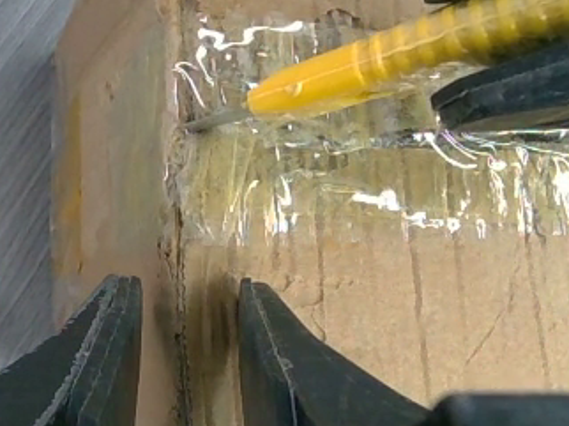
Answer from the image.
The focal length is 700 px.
Q1. How much is the distance from the spot at pixel (541, 27) to the spot at pixel (98, 232)?
(A) 27.9 centimeters
(B) 13.8 centimeters
A1. B

Q2. How much is the distance from the spot at pixel (552, 181) to the spot at pixel (158, 368)?
(A) 18.1 centimeters
(B) 7.2 centimeters
(C) 11.4 centimeters
A2. C

Q3. How much is the distance from the spot at pixel (246, 398) to the spot at pixel (426, 292)?
(A) 4.0 centimeters
(B) 6.6 centimeters
(C) 2.4 centimeters
(D) 10.9 centimeters
A3. B

Q4. Which is at less depth: the spot at pixel (552, 181) or the spot at pixel (541, 27)?
(A) the spot at pixel (552, 181)
(B) the spot at pixel (541, 27)
A4. B

Q5. How far into the scene is the spot at pixel (373, 331), counting from the camera?
(A) 11.1 centimeters
(B) 16.3 centimeters
(C) 23.9 centimeters
A5. B

Q6. in the picture how much farther away the spot at pixel (98, 232) is than the spot at pixel (246, 398)
(A) 7.7 centimeters
(B) 4.2 centimeters
(C) 26.1 centimeters
(D) 14.2 centimeters
A6. A

